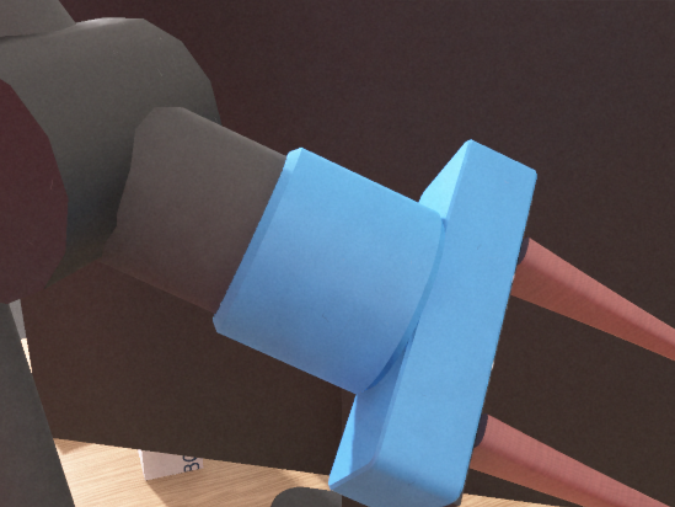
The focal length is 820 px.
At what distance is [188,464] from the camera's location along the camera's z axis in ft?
2.644

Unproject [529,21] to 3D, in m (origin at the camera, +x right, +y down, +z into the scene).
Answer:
(0.115, -0.139, 0.496)

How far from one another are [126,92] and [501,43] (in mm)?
313

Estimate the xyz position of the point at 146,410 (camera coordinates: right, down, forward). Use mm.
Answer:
(-155, 127, 666)

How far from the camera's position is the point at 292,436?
0.647 meters

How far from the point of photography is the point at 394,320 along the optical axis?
9.95 inches

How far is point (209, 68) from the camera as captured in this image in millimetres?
546

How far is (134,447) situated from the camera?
0.684 meters

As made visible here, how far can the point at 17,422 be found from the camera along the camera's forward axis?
0.457m

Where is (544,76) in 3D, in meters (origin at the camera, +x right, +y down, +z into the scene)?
(0.126, -0.108, 0.506)

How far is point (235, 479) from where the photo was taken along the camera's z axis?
0.799m

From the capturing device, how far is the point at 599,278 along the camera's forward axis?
54.9 cm

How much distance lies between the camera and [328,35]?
0.522m
